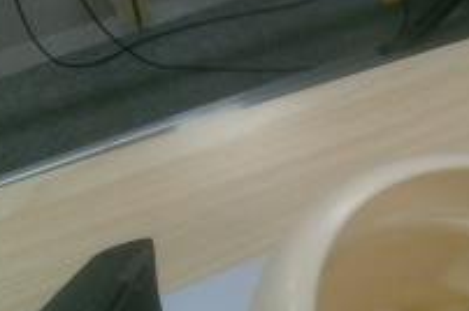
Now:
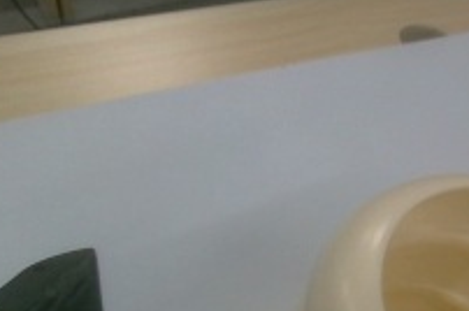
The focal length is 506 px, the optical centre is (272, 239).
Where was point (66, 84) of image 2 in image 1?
[182, 219]
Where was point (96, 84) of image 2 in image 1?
[218, 215]
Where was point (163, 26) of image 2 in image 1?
[287, 116]
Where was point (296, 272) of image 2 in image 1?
out of view
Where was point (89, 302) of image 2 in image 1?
on the gripper
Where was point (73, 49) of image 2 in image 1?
[185, 165]
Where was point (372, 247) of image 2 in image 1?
moved
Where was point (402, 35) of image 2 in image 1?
out of view
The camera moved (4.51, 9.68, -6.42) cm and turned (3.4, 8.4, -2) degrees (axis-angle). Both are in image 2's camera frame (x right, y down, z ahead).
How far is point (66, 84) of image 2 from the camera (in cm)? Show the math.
Match in image 1: (182, 219)
Lens distortion: small
Corrected for the turn = (182, 219) rotated by (-3.4, -8.4, 2) degrees = (103, 244)
Disparity in y = 244 - 84 = 160 px
Pixels from centre = 244 - 239 = 5 px
Depth = (focal length · move down - pixels from centre · move ahead) / disparity = (506 · 9.68 - 5 · (-6.42)) / 160 = (4898.08 - (-32.1)) / 160 = 4930.18 / 160 = 30.8 cm
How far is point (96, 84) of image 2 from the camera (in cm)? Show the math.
Match in image 1: (218, 215)
Lens distortion: small
Corrected for the turn = (218, 215) rotated by (-3.4, -8.4, 2) degrees = (142, 242)
Disparity in y = 242 - 84 = 158 px
Pixels from centre = 242 - 239 = 3 px
Depth = (focal length · move down - pixels from centre · move ahead) / disparity = (506 · 9.68 - 3 · (-6.42)) / 158 = (4898.08 - (-19.26)) / 158 = 4917.34 / 158 = 31.1 cm
